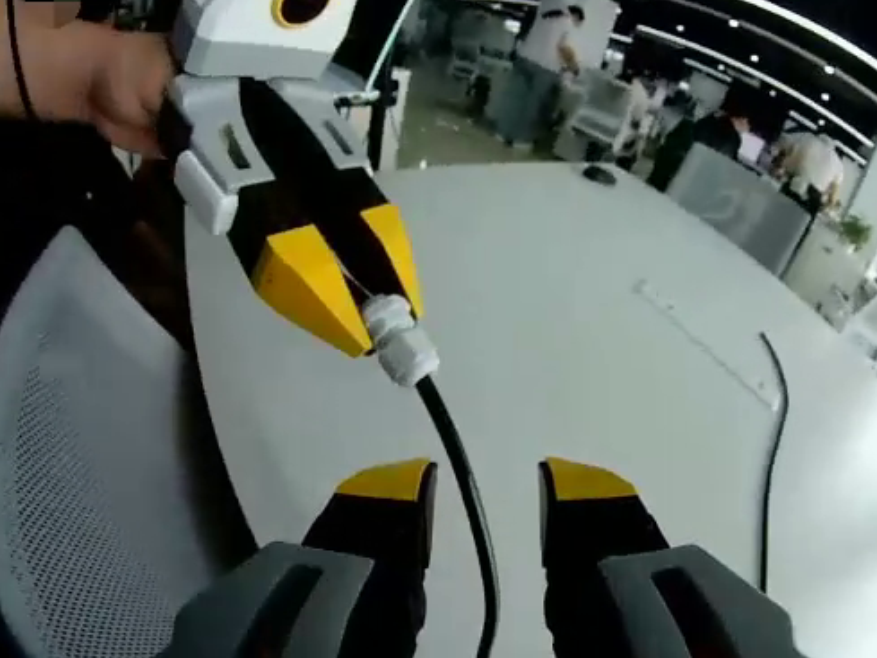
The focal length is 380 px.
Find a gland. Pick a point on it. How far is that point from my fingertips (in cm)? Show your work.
Where the fingertips would meet: pixel (484, 452), depth: about 12.5 cm
Gland: pixel (399, 345), depth: about 12.0 cm
Forward = object depth - fingertip depth = 12.0 - 12.5 = -0.5 cm
Right of the fingertips: about -2.8 cm
Down from the fingertips: about -4.0 cm
Straight-line distance = sqrt(forward^2 + right^2 + down^2) = sqrt((-0.5)^2 + (-2.8)^2 + (-4.0)^2) = 4.9 cm
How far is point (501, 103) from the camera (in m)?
3.63
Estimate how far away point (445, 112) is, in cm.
400.7
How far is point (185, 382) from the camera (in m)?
0.27
